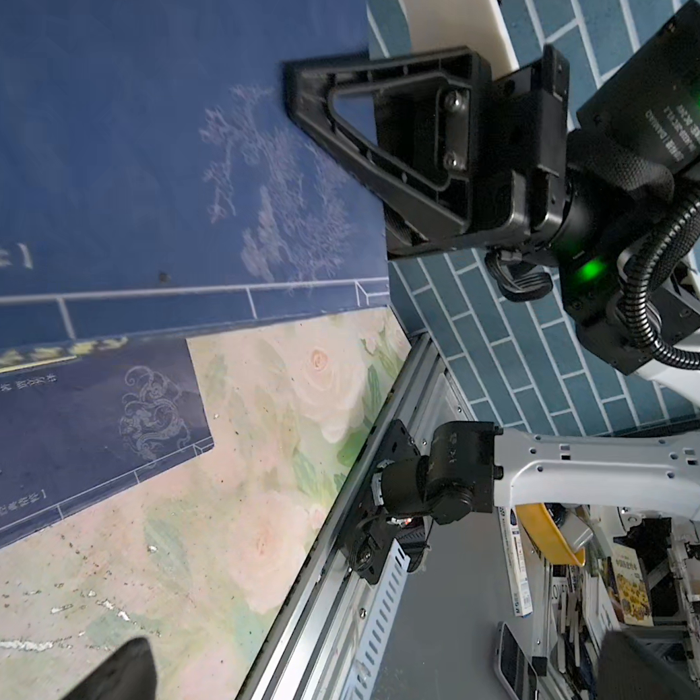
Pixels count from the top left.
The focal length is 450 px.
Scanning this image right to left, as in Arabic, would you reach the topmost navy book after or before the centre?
after
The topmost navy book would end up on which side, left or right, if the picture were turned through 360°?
left
